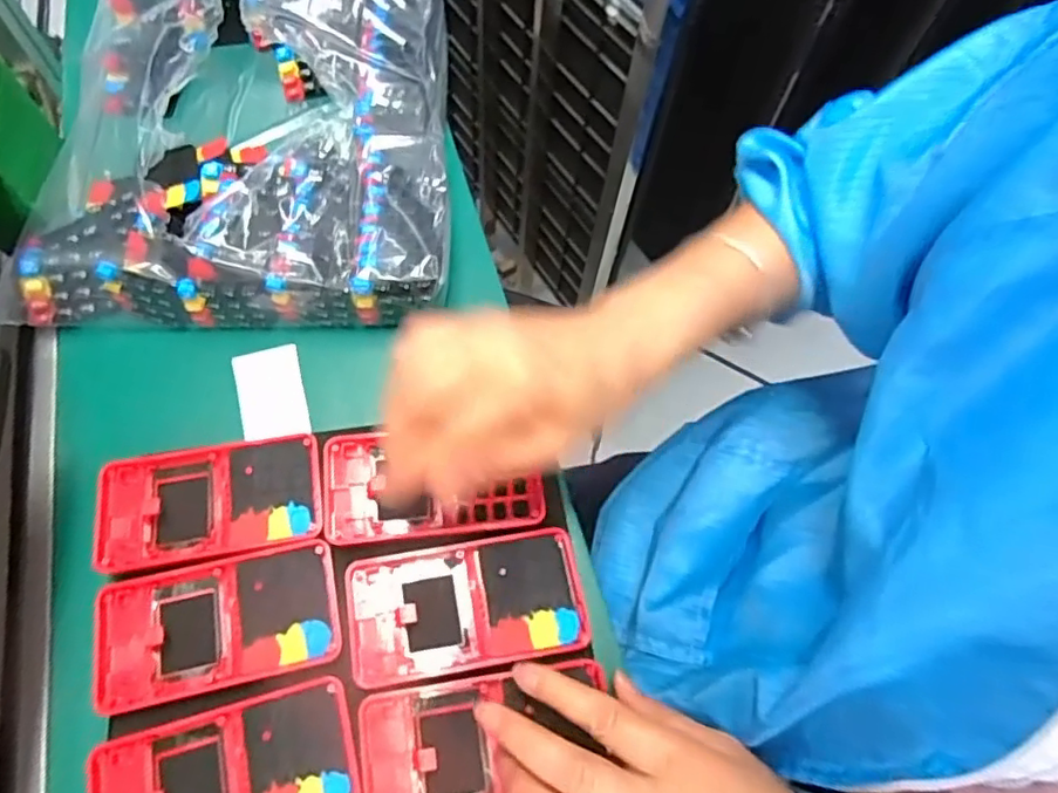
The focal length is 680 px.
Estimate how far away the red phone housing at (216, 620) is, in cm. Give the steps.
Endpoints: (94, 653), (338, 605)
Actual span ≈ 12.9 cm
Span in the image = √((338 - 94)² + (653 - 605)²) = 249 px
Distance from the camera = focal length × actual span / span in the image = 680 × 12.9 / 249 = 35.2 cm
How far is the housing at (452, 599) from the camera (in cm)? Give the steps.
Endpoints: (347, 627), (580, 588)
Actual span ≈ 12.5 cm
Span in the image = √((580 - 347)² + (627 - 588)²) = 236 px
Distance from the camera = focal length × actual span / span in the image = 680 × 12.5 / 236 = 36.0 cm
